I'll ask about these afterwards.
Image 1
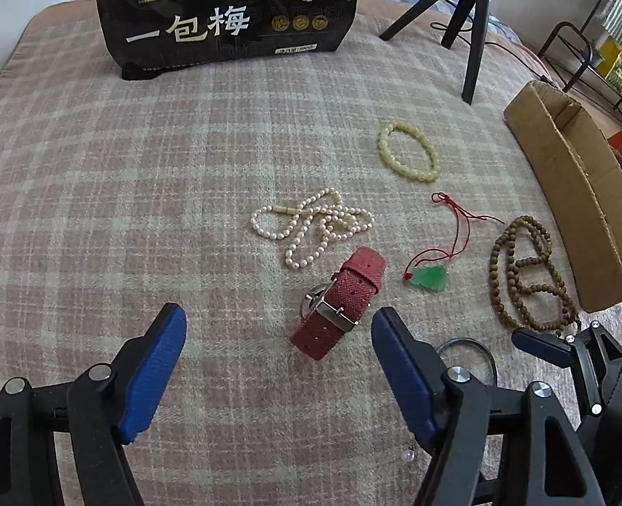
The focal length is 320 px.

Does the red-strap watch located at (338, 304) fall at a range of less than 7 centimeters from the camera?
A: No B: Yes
A
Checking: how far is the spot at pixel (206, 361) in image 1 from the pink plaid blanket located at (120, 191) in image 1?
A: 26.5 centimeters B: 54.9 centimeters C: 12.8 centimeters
C
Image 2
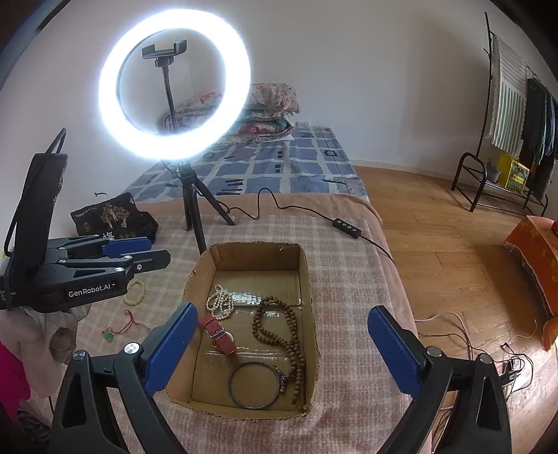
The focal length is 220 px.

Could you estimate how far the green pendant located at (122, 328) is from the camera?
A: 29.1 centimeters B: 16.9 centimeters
A
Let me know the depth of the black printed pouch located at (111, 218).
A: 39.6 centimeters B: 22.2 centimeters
A
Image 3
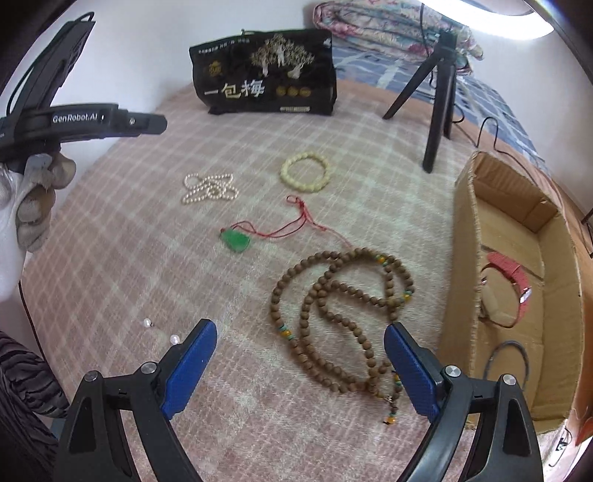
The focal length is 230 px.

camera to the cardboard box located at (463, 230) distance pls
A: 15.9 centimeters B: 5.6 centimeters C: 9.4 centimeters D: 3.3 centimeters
A
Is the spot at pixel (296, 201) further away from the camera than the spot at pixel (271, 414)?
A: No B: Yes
B
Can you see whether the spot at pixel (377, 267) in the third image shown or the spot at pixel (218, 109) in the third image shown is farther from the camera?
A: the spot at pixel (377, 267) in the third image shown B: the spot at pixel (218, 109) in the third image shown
B
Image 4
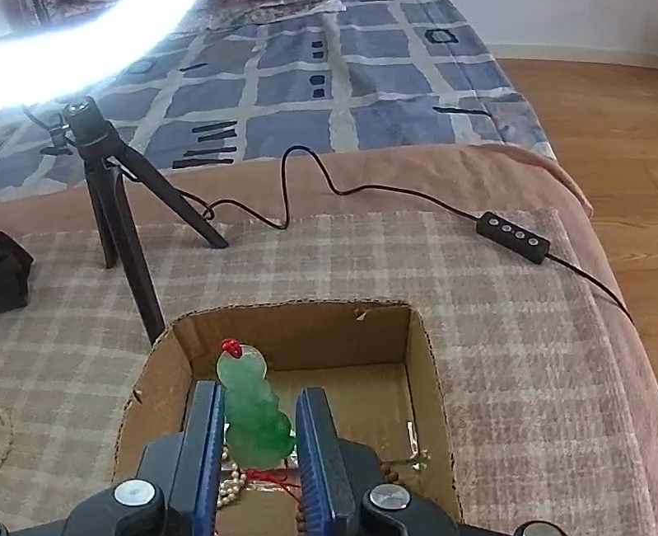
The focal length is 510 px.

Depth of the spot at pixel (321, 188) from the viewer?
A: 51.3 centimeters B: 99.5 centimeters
A
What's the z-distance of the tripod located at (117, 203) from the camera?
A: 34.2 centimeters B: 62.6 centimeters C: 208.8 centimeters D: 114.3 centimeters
A
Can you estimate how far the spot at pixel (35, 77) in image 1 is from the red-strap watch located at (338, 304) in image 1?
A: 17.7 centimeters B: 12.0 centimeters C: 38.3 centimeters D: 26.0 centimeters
C
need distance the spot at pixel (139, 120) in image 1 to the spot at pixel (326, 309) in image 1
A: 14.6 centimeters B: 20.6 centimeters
B
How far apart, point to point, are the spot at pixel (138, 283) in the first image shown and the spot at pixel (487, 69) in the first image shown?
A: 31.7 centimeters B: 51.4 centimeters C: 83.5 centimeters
B
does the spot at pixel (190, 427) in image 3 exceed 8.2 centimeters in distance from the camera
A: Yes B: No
A
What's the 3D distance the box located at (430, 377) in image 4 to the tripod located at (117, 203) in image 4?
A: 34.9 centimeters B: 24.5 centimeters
B
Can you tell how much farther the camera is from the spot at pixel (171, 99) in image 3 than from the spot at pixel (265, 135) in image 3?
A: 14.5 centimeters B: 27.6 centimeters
A
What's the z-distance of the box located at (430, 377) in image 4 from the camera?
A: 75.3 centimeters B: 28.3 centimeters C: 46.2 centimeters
B
